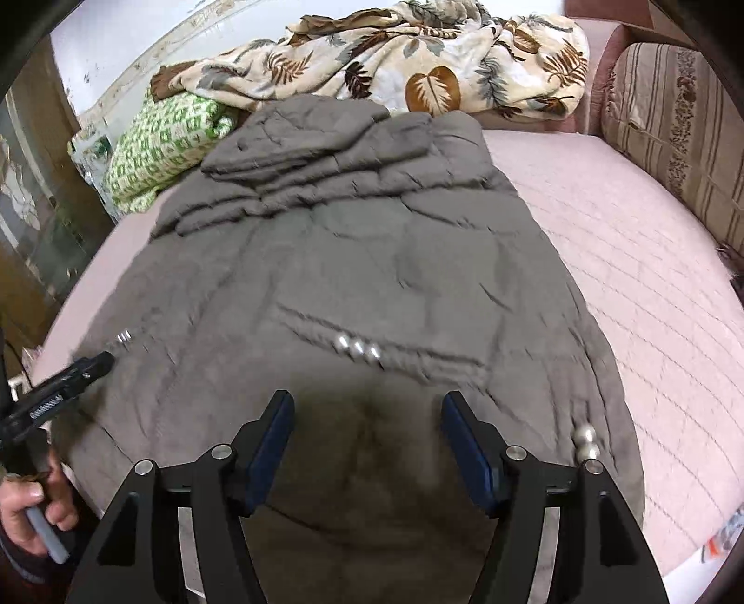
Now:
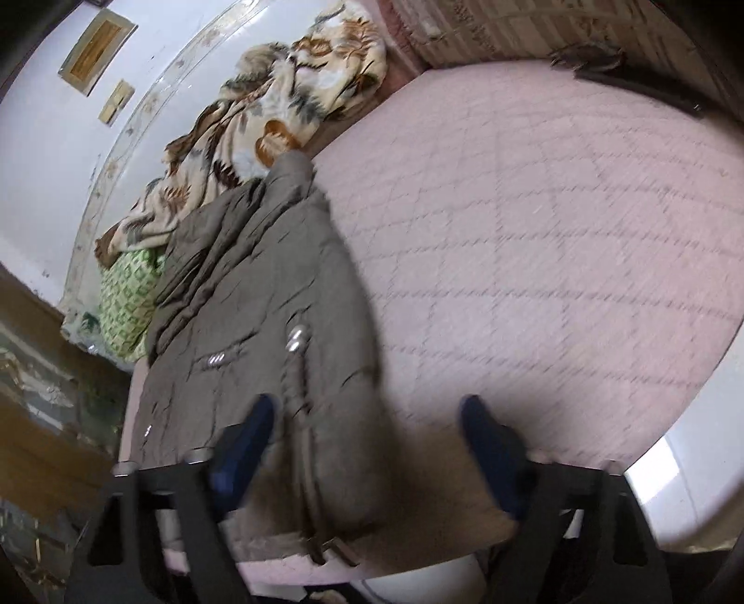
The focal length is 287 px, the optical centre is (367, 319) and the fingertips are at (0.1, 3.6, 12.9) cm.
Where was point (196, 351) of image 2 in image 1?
[276, 288]
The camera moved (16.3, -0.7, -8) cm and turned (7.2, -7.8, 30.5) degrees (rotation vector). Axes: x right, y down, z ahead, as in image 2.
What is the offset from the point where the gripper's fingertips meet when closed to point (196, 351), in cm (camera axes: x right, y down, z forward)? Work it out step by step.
In image 1: (276, 288)
Lens distortion: too large to triangulate
Depth by eye: about 29.0 cm
Right of the camera: about -19.9 cm
Down from the camera: about 3.7 cm
From the fingertips = (right, down, depth) - fingertips = (-19.9, 3.7, 29.0) - (0.1, 3.6, 12.9) = (-20.0, 0.1, 16.1) cm
Between the fingers? no
